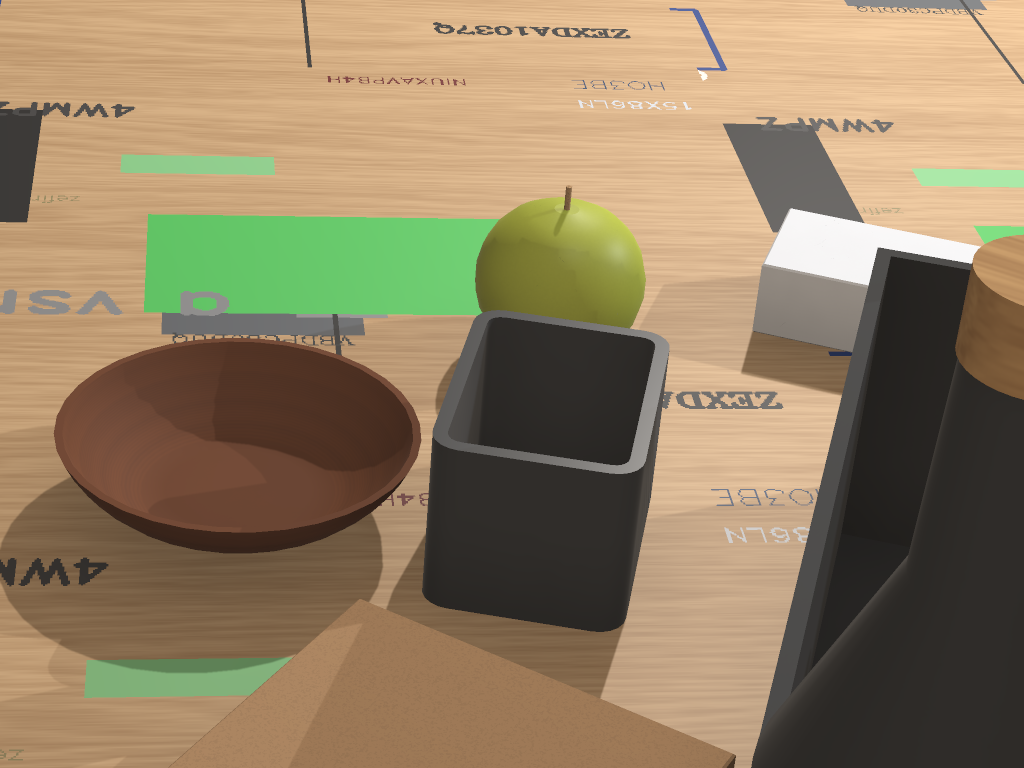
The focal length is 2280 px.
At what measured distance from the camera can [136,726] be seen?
73.2 cm

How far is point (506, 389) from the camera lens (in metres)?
0.861

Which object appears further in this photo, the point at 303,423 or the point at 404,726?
the point at 303,423

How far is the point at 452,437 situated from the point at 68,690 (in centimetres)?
15.5

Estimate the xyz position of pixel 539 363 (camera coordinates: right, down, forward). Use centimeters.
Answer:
(1.0, -0.8, 85.3)

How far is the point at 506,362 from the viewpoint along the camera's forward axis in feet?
2.806

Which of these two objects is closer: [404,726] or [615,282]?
[404,726]

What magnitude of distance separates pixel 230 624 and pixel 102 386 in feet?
0.409

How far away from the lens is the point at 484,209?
1.068m

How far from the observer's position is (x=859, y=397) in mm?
720

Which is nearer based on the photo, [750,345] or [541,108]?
[750,345]

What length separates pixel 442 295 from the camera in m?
0.994

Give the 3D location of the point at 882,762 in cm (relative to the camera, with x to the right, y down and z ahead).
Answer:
(6.8, 6.9, 41.7)

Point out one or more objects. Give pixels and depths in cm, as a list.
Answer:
- bin (540, 505): 77.0 cm

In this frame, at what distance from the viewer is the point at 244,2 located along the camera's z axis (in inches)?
49.88

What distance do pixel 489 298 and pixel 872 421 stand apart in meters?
0.180

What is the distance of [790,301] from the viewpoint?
97.3 cm

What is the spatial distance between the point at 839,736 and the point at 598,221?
1.699 feet
